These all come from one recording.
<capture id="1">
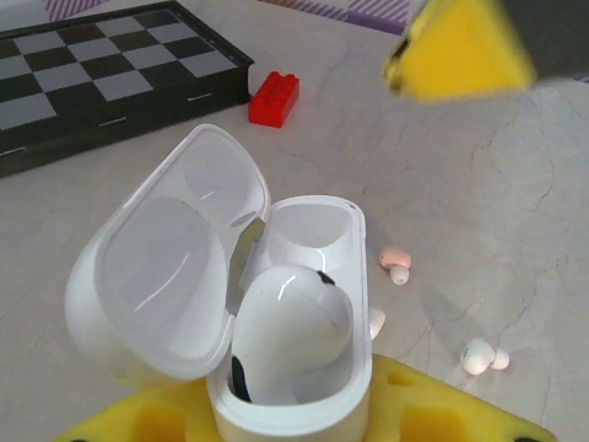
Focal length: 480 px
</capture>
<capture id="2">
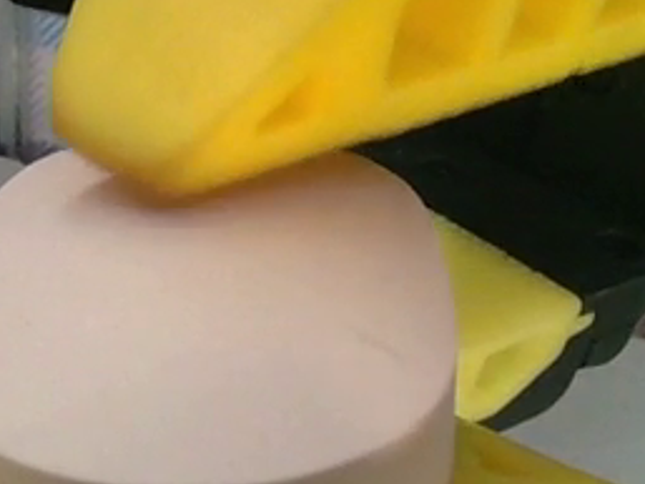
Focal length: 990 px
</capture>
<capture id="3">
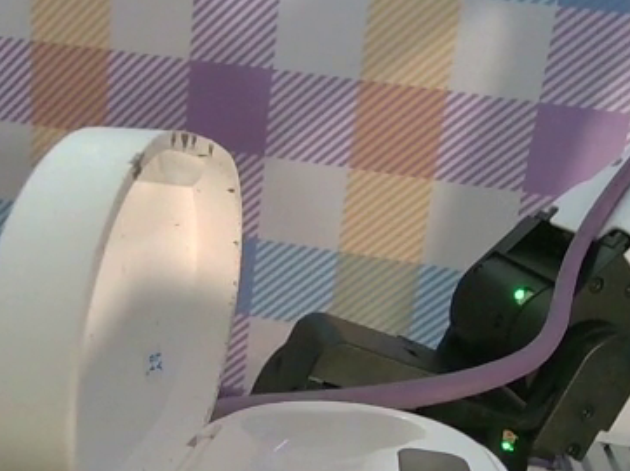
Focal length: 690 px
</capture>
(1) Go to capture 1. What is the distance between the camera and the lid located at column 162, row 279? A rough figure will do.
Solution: About 62 mm.
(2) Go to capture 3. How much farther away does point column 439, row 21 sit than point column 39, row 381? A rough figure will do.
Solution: 613 mm.
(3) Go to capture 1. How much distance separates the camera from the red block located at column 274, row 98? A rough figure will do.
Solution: Depth: 440 mm.
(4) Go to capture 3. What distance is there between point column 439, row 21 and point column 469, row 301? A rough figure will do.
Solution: About 438 mm apart.
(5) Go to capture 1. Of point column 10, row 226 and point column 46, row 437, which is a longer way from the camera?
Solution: Point column 10, row 226, I'd say.
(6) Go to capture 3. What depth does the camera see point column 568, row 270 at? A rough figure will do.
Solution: Approximately 262 mm.
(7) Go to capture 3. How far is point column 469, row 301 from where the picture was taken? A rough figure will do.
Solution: About 301 mm.
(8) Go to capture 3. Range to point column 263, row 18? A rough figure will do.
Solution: That's 697 mm.
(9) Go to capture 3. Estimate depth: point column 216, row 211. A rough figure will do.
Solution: I'd estimate 92 mm.
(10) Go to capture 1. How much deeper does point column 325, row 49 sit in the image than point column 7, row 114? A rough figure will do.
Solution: Approximately 198 mm.
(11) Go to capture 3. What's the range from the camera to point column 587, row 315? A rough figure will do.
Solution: 257 mm, roughly.
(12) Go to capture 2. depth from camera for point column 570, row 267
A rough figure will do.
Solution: I'd estimate 134 mm.
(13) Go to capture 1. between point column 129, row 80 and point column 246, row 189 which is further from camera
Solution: I'd go with point column 129, row 80.
